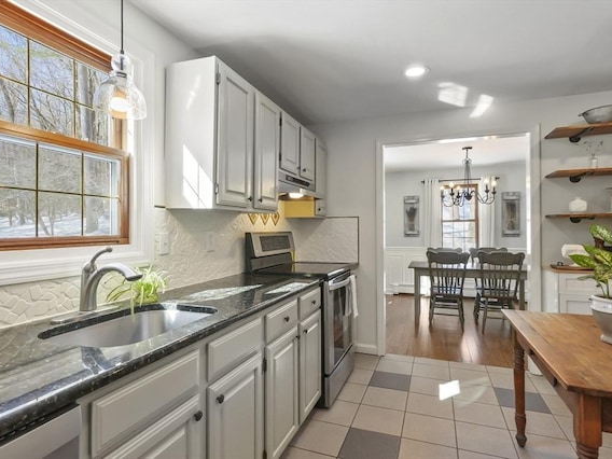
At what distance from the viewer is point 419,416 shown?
2.30 metres

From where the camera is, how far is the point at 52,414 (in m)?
0.72

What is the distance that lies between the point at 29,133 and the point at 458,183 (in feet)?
21.1

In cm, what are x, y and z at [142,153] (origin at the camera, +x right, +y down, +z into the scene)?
(-84, -39, 178)

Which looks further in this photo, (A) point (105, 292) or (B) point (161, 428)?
(A) point (105, 292)

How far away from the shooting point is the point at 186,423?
1142mm

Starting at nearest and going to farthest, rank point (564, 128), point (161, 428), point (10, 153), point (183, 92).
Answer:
point (161, 428), point (10, 153), point (183, 92), point (564, 128)

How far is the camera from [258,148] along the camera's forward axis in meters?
2.23

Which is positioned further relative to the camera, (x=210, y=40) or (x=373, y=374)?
(x=373, y=374)

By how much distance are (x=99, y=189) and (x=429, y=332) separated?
12.6 ft

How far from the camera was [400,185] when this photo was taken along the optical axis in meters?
6.74

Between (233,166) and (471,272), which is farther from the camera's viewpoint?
(471,272)

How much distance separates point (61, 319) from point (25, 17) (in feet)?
3.82

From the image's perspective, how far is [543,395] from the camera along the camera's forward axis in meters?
2.56

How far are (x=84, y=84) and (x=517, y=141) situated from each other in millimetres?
4791

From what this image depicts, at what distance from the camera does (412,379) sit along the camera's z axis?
2.86m

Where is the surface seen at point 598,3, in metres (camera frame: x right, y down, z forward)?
(1.48, -1.14, 1.72)

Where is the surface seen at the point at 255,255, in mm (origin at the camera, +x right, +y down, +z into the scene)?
(-394, 208, 2718)

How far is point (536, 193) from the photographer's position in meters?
2.92

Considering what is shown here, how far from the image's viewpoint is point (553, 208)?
2.90 meters

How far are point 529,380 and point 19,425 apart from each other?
3344mm

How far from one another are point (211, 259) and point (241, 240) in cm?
41

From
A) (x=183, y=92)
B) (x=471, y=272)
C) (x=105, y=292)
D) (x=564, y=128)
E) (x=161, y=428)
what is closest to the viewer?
(x=161, y=428)
